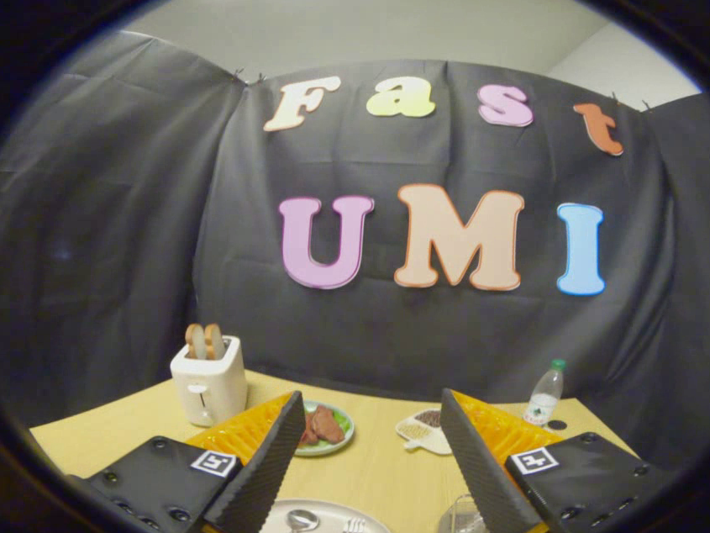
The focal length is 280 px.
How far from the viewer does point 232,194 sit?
0.87 metres

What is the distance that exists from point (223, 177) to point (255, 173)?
5.60 inches

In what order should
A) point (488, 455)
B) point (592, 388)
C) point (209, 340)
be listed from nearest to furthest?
point (488, 455), point (209, 340), point (592, 388)

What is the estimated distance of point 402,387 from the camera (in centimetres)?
73.3

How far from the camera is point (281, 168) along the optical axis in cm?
83.6

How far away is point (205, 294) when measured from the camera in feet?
2.94

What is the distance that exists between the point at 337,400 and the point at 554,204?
87.3 centimetres

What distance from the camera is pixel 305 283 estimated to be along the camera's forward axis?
803 mm

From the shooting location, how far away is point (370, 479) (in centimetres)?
33.3

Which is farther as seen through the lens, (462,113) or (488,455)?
(462,113)

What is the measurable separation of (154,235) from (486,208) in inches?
41.24

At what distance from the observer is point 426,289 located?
0.72m

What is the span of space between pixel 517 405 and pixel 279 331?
2.484 ft

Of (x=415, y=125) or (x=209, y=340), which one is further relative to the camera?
(x=415, y=125)

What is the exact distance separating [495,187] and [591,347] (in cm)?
63.4

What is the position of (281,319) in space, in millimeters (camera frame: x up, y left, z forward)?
(-183, 230, 823)

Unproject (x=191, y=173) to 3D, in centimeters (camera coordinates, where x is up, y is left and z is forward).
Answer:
(40.4, 61.0, 84.0)

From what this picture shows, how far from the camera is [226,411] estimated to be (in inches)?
16.92

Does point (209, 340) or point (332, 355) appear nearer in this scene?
point (209, 340)

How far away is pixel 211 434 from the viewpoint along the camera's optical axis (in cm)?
8.2

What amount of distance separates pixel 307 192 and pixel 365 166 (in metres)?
0.20

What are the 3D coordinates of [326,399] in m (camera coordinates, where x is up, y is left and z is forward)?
(-0.394, 0.082, 0.638)

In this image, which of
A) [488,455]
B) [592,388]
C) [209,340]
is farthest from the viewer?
[592,388]
